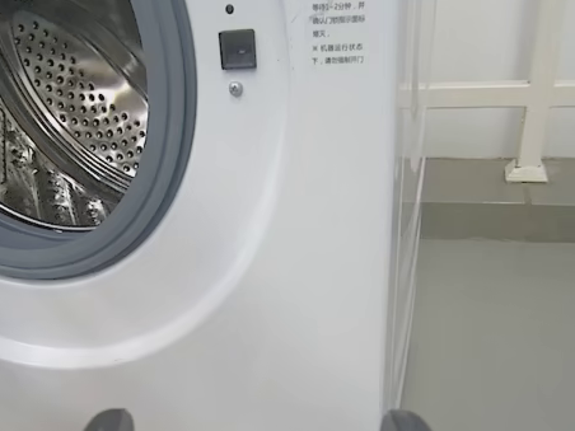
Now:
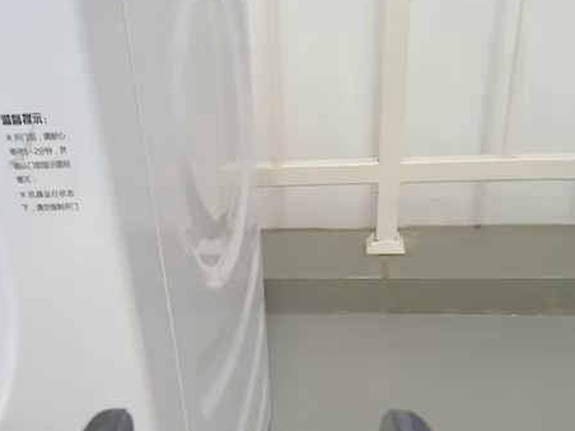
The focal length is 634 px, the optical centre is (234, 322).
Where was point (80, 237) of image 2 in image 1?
[360, 89]
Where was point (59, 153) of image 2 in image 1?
[356, 8]
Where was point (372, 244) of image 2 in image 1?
[512, 171]
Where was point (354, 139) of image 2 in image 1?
[500, 65]
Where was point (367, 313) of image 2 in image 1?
[504, 241]
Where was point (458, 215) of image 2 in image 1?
out of view
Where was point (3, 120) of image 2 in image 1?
out of view
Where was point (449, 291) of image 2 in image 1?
out of view
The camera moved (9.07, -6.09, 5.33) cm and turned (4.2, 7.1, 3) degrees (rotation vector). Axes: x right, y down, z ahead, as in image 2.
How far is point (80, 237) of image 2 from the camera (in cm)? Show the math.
In image 1: (360, 89)
Lens distortion: small
Without the rotation = (360, 89) rotated by (-4.2, -7.1, -3) degrees = (267, 140)
Disparity in x = 267 - 80 = 187 px
Pixels from centre = 267 - 234 = 33 px
Depth = (focal length * move right - pixels from centre * move ahead) / disparity = (634 * 9.07 - 33 * 5.33) / 187 = (5750.38 - 175.89) / 187 = 5574.49 / 187 = 29.8 cm
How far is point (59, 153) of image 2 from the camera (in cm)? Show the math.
In image 1: (356, 8)
Lens distortion: small
Without the rotation = (356, 8) rotated by (-4.2, -7.1, -3) degrees = (259, 64)
Disparity in x = 259 - 59 = 200 px
Pixels from centre = 259 - 234 = 25 px
Depth = (focal length * move right - pixels from centre * move ahead) / disparity = (634 * 9.07 - 25 * 5.33) / 200 = (5750.38 - 133.25) / 200 = 5617.13 / 200 = 28.1 cm
